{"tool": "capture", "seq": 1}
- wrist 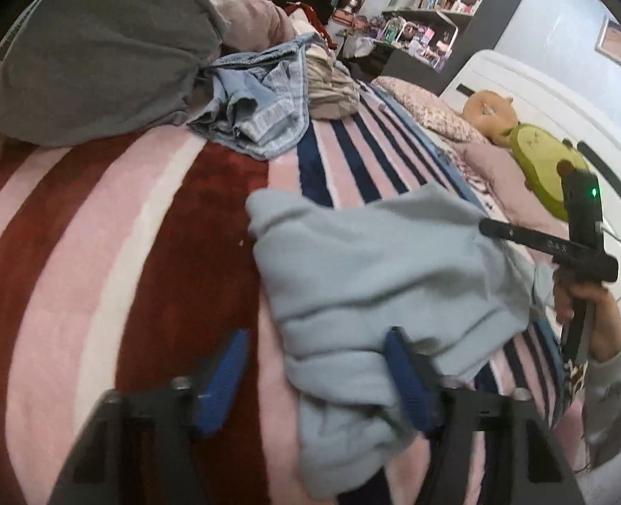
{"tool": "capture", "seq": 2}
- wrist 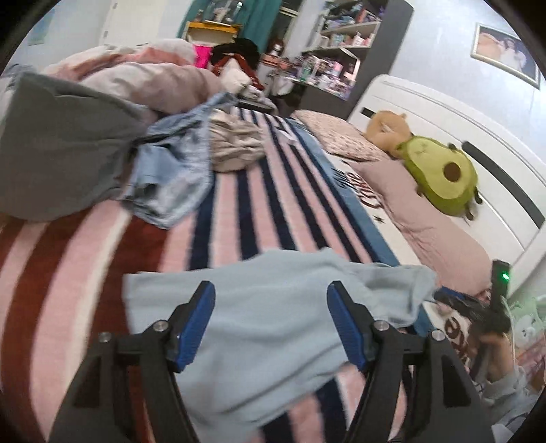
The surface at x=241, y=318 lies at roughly 202 mm from the camera.
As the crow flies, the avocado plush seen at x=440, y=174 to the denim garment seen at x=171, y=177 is 845 mm.
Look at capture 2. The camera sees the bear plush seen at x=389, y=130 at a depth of 910 mm.
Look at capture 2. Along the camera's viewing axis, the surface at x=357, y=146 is 867 mm out.
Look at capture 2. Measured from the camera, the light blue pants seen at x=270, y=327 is 205 mm away.
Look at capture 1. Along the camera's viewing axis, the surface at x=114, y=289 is 114 mm out.
